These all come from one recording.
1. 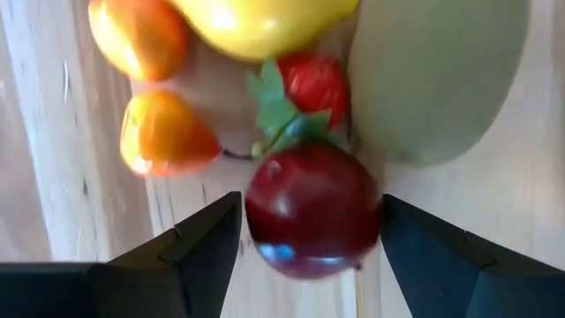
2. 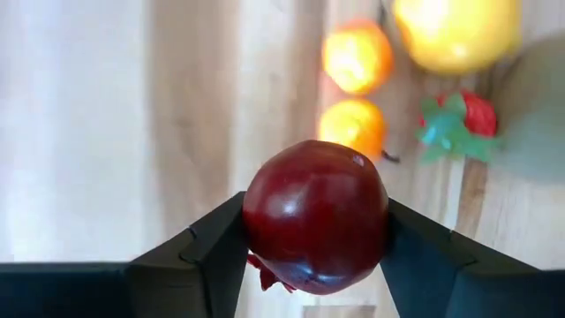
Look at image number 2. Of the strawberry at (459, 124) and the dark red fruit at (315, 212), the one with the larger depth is the strawberry.
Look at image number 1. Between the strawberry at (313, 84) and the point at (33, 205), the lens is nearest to the strawberry at (313, 84).
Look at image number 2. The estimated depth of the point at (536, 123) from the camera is 16.3 centimetres.
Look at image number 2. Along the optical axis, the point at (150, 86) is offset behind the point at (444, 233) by 6.4 centimetres.
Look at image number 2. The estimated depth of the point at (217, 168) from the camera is 14.5 centimetres.
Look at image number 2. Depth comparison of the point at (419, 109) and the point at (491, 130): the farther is the point at (419, 109).
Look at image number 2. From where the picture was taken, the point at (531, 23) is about 15.6 centimetres away.
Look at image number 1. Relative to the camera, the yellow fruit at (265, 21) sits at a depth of 8.3 centimetres.
